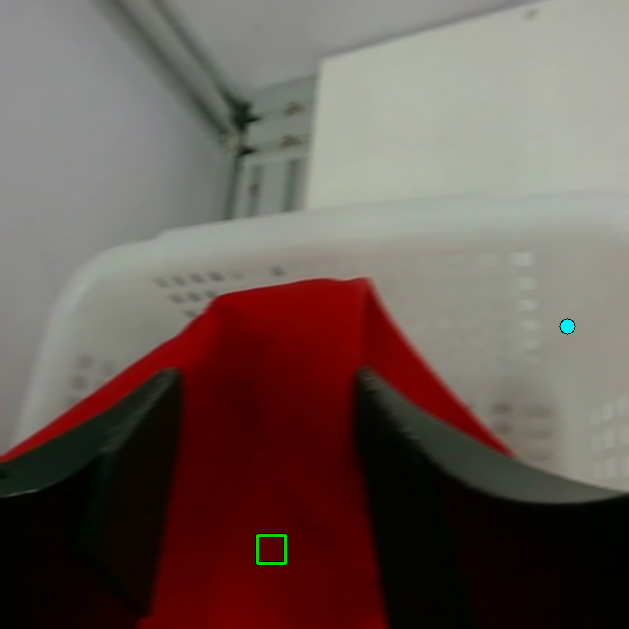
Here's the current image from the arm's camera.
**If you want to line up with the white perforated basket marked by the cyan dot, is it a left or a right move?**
right

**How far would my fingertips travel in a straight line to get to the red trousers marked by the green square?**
approx. 0.051 m

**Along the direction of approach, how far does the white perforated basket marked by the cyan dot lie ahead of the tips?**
approx. 0.035 m

